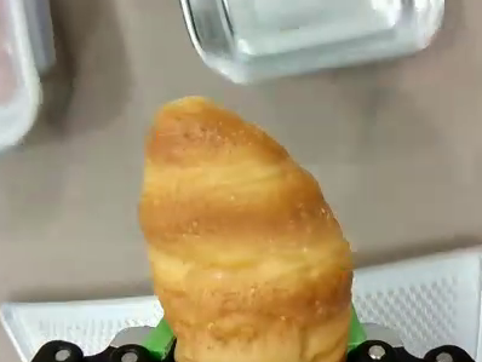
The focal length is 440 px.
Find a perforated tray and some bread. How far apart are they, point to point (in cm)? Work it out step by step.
Perforated tray: pixel (436, 300), depth ≈ 29.6 cm
Bread: pixel (248, 248), depth ≈ 9.3 cm
Difference across the image ≈ 15.3 cm
Depth difference = 29.6 - 9.3 = 20.3 cm
Straight-line distance = √(difference across the image² + depth difference²) = √(15.3² + 20.3²) = 25.4 cm
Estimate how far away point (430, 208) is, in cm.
27.8
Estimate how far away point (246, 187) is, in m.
0.095
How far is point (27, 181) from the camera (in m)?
0.297
